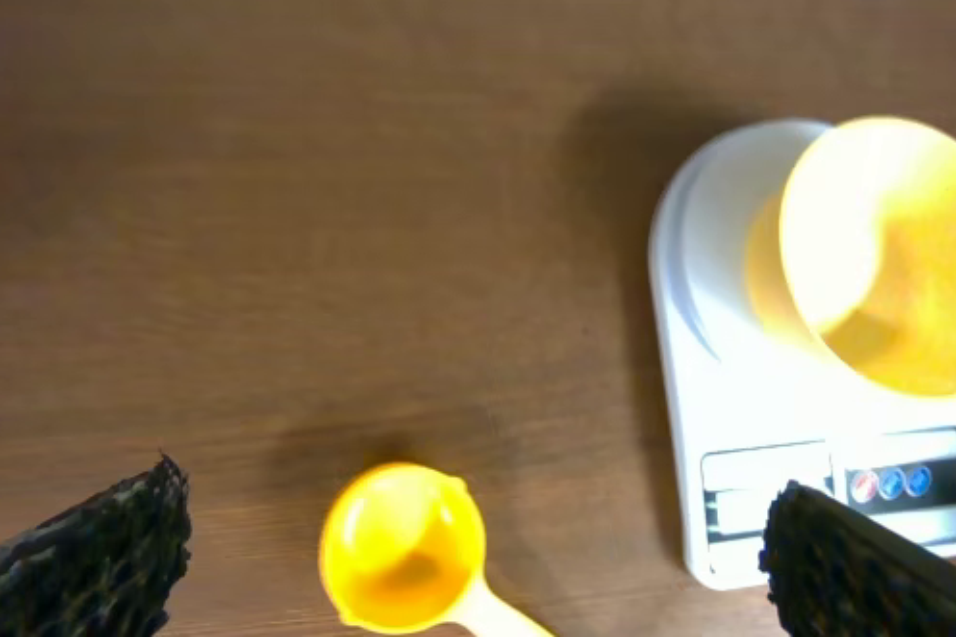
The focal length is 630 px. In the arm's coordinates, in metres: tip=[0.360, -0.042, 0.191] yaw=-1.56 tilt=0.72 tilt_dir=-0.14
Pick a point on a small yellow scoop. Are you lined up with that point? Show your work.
Small yellow scoop: pixel (402, 541)
Where the gripper would land, going straight down: (429, 475)
Gap right in the image ≈ -0.008 m
Gap up in the image ≈ -0.030 m
Image right, in the arm's axes = (cos(yaw), sin(yaw)) = (cos(-1.56), sin(-1.56)) = (0.011, -1.000)
Image up, in the arm's axes = (-sin(yaw), cos(yaw)) = (1.000, 0.011)
Move = gap right · image right + gap up · image up = -0.008 · (0.011, -1.000) + (-0.030) · (1.000, 0.011) = (-0.030, 0.008) m
Target = tip + move = (0.360, -0.042) + (-0.030, 0.008) = (0.330, -0.034) m
Length of the move = √((-0.030)² + 0.008²) = 0.031 m
Lined up (within 0.02 m)? 0.031 ≥ 0.02, so no
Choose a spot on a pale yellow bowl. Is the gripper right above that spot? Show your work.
Pale yellow bowl: pixel (891, 249)
Where the gripper would land, going straight down: (429, 475)
Gap right in the image ≈ 0.220 m
Gap up in the image ≈ 0.106 m
Image right, in the arm's axes = (cos(yaw), sin(yaw)) = (cos(-1.56), sin(-1.56)) = (0.011, -1.000)
Image up, in the arm's axes = (-sin(yaw), cos(yaw)) = (1.000, 0.011)
Move = gap right · image right + gap up · image up = 0.220 · (0.011, -1.000) + 0.106 · (1.000, 0.011) = (0.108, -0.219) m
Target = tip + move = (0.360, -0.042) + (0.108, -0.219) = (0.468, -0.261) m
Length of the move = √(0.108² + (-0.219)²) = 0.244 m
Lined up (within 0.02 m)? 0.244 ≥ 0.02, so no
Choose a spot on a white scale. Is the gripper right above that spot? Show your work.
White scale: pixel (776, 426)
Where the gripper would land, going straight down: (429, 475)
Gap right in the image ≈ 0.163 m
Gap up in the image ≈ 0.022 m
Image right, in the arm's axes = (cos(yaw), sin(yaw)) = (cos(-1.56), sin(-1.56)) = (0.011, -1.000)
Image up, in the arm's axes = (-sin(yaw), cos(yaw)) = (1.000, 0.011)
Move = gap right · image right + gap up · image up = 0.163 · (0.011, -1.000) + 0.022 · (1.000, 0.011) = (0.024, -0.163) m
Target = tip + move = (0.360, -0.042) + (0.024, -0.163) = (0.384, -0.205) m
Length of the move = √(0.024² + (-0.163)²) = 0.165 m
Lined up (within 0.02 m)? 0.165 ≥ 0.02, so no
